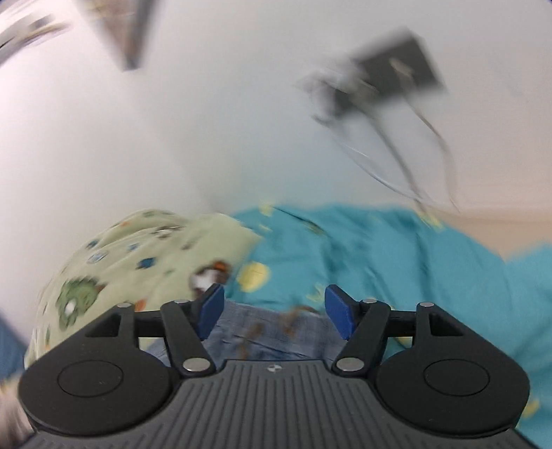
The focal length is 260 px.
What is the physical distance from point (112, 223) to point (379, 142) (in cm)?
110.7

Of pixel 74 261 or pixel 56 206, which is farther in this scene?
pixel 56 206

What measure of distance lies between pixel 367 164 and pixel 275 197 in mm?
357

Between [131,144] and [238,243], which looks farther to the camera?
[131,144]

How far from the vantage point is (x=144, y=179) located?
3.604 ft

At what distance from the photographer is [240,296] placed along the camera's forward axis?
0.446 metres

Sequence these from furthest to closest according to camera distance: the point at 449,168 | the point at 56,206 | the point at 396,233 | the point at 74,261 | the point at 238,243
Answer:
the point at 56,206 > the point at 74,261 > the point at 238,243 > the point at 449,168 > the point at 396,233

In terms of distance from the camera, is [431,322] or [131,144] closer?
[431,322]

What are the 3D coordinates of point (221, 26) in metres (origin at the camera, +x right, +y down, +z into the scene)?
(-0.111, -0.406, 0.417)

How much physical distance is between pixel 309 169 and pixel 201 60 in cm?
38.3

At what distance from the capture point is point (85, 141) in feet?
3.039

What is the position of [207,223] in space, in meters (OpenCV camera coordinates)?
(-0.183, -0.002, 0.681)

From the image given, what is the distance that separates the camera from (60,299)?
21.48 inches

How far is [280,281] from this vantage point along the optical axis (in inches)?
16.23

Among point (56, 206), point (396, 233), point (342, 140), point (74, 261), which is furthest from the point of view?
point (56, 206)

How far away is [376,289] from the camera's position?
0.874ft

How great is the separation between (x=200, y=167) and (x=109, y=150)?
484 millimetres

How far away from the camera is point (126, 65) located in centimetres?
75.2

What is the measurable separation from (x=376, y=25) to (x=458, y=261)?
0.313m

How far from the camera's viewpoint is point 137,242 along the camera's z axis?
0.771 m

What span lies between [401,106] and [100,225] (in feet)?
3.897

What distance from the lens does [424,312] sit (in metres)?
0.078

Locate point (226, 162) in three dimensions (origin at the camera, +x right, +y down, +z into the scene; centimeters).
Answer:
(-16.2, -20.0, 82.6)
